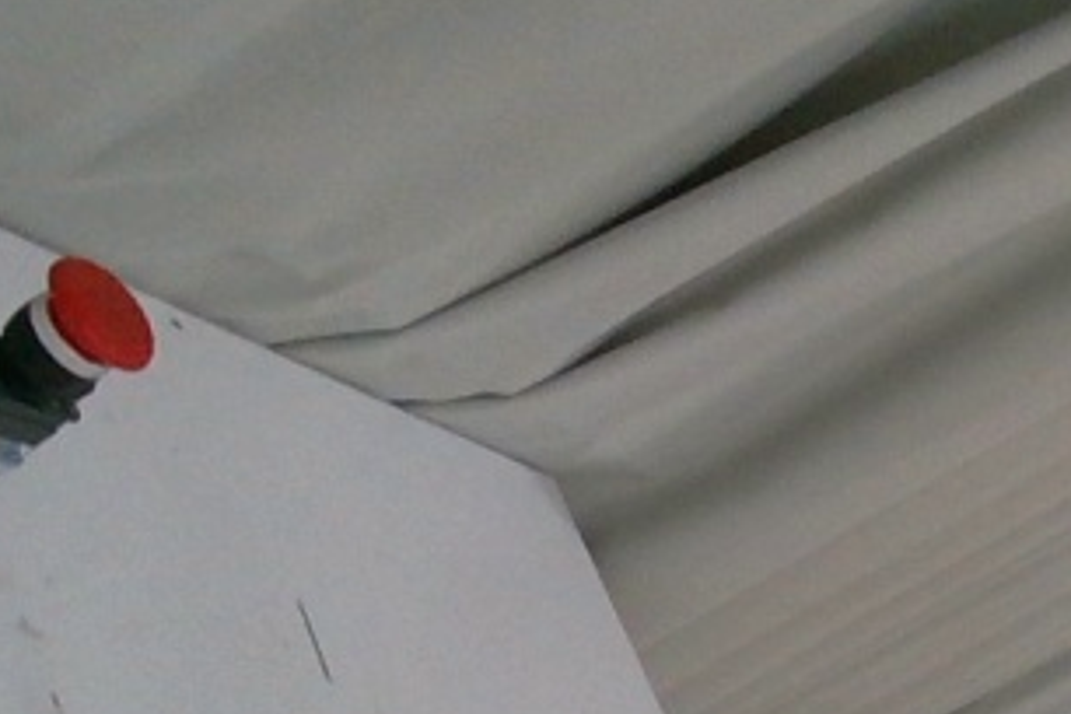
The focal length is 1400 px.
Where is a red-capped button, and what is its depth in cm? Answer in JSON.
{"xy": [103, 323], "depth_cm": 40.1}
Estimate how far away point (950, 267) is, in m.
0.843
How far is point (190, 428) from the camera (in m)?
0.567
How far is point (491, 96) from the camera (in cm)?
53.9
